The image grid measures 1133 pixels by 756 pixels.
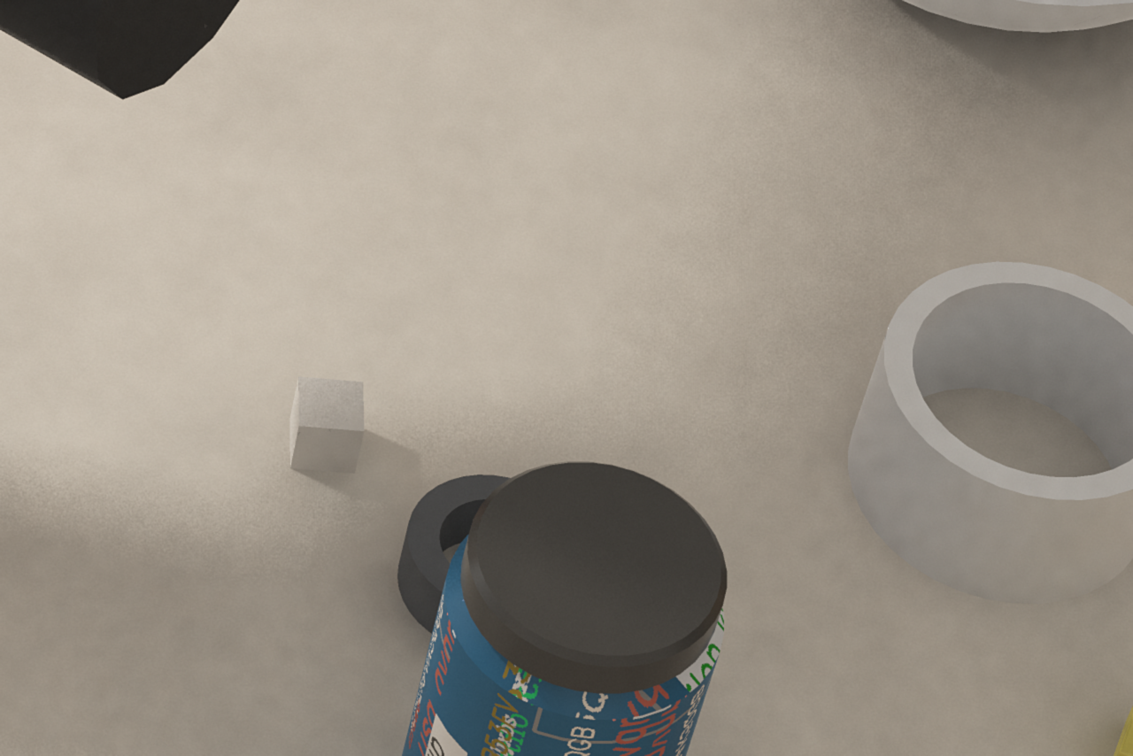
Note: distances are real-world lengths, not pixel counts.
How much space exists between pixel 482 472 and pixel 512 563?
0.618 ft

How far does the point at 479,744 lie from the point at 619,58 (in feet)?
1.174

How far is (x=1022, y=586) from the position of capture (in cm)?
133.0

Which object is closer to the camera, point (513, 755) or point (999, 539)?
point (513, 755)

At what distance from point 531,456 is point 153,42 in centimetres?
22.5

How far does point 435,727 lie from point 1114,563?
25.6cm

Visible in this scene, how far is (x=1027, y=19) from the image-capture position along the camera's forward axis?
1.448 metres

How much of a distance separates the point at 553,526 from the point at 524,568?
1.7cm

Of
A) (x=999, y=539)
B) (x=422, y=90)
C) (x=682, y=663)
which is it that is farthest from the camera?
(x=422, y=90)

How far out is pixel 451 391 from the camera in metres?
1.352

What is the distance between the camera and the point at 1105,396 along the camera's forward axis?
1.372 metres

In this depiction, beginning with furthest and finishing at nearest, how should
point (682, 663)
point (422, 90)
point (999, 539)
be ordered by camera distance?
point (422, 90) > point (999, 539) > point (682, 663)

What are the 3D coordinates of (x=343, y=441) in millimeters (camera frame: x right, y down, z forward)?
(-65, 18, 1313)

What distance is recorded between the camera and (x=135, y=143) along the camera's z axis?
4.582 ft

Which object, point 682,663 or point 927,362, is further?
point 927,362

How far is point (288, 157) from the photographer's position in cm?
140.4

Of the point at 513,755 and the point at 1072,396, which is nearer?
the point at 513,755

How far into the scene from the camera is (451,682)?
3.814 ft

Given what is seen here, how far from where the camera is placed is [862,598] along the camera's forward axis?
132.6 centimetres

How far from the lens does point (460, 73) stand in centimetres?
144.2

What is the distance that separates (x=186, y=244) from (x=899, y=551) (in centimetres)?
23.5

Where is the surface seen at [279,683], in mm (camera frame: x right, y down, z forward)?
(-80, 86, 1268)

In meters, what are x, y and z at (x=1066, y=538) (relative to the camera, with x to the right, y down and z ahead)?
(0.145, 0.047, 1.315)
